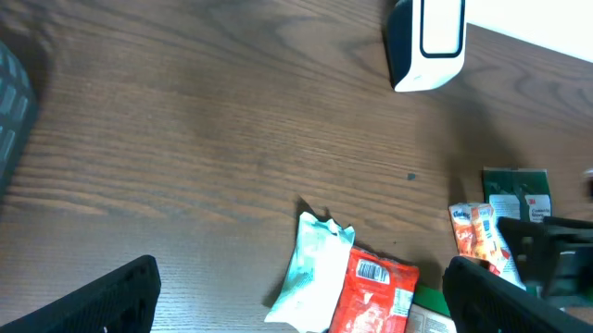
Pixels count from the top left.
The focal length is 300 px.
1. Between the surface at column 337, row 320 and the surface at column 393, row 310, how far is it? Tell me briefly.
roughly 6.8 cm
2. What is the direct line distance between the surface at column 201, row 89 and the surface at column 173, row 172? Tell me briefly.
About 10.4 cm, straight-line.
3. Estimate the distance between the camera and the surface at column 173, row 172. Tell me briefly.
Depth: 33.5 cm.
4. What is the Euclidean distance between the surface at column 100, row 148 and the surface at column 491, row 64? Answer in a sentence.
I get 59.8 cm.
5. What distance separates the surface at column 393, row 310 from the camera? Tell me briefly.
Estimated at 35.8 cm.
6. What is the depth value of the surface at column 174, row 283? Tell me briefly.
Estimated at 32.1 cm.
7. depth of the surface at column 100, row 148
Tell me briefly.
Roughly 31.6 cm.
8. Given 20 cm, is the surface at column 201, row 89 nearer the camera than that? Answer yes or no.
No
